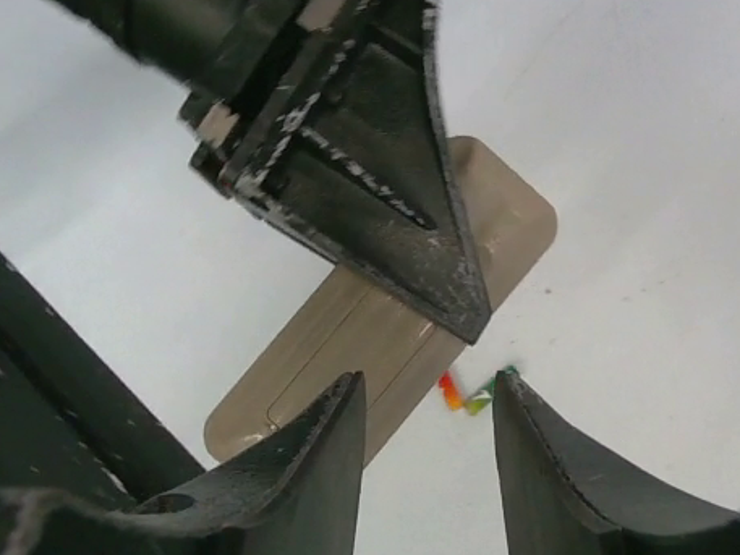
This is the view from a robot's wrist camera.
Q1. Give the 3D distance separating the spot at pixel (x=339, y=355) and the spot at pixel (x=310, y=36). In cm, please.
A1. approx. 9.3 centimetres

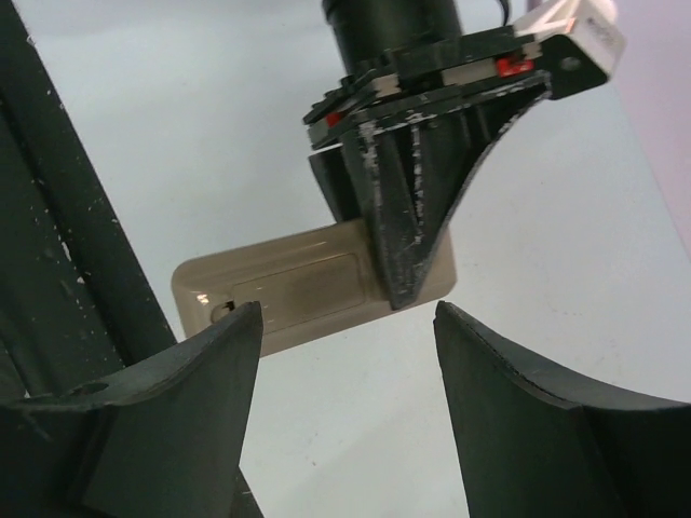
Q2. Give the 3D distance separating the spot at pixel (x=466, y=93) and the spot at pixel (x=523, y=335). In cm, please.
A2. approx. 37.6 centimetres

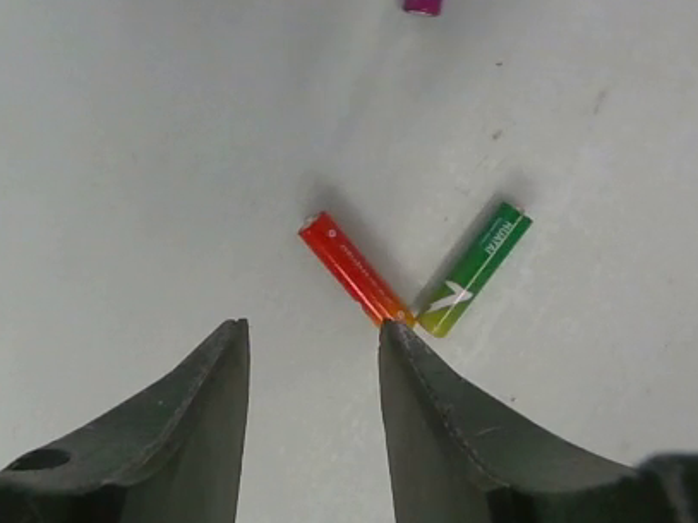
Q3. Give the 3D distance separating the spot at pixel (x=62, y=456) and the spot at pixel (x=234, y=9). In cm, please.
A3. approx. 13.8 centimetres

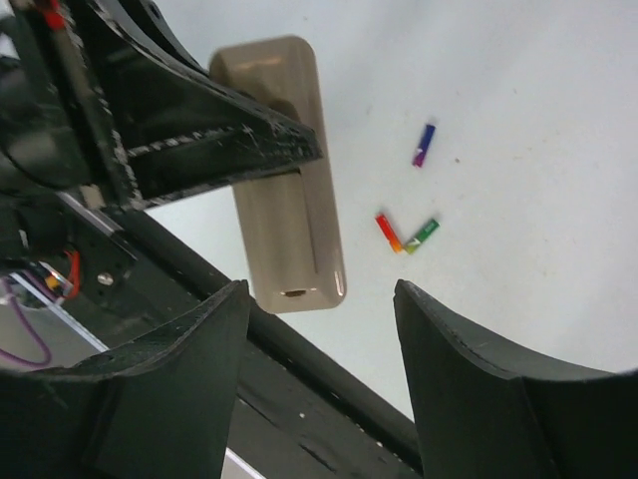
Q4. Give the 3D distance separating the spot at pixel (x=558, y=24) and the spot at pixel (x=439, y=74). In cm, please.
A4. approx. 12.0 centimetres

